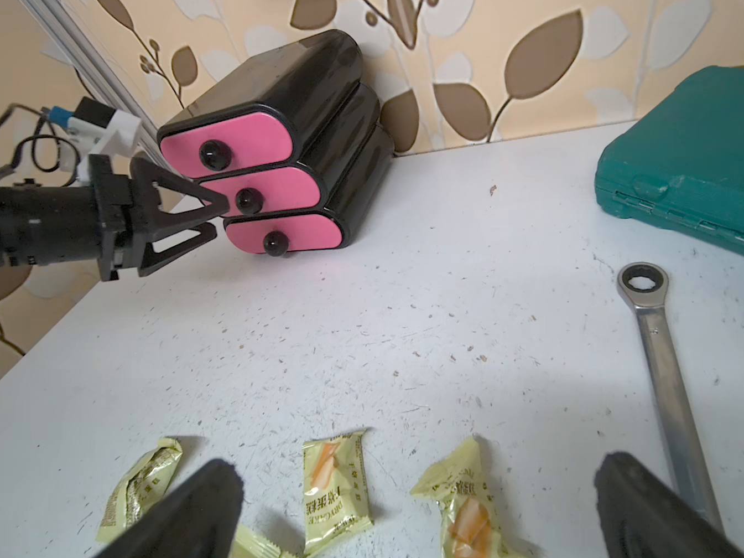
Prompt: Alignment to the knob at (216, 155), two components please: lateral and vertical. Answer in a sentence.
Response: To aim the arm at the knob at (216, 155), jog it 0.209 meters to the left and 0.013 meters up.

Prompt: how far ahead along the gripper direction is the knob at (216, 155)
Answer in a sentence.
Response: The along-axis distance from the fingertips to the knob at (216, 155) works out to 0.339 meters.

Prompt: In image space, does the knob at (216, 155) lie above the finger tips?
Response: Yes.

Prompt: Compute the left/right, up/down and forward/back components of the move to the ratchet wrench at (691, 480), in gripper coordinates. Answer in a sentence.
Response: Measured from the fingertips in the end effector's frame, the ratchet wrench at (691, 480) lies 0.163 meters to the right, 0.112 meters down and 0.082 meters forward.

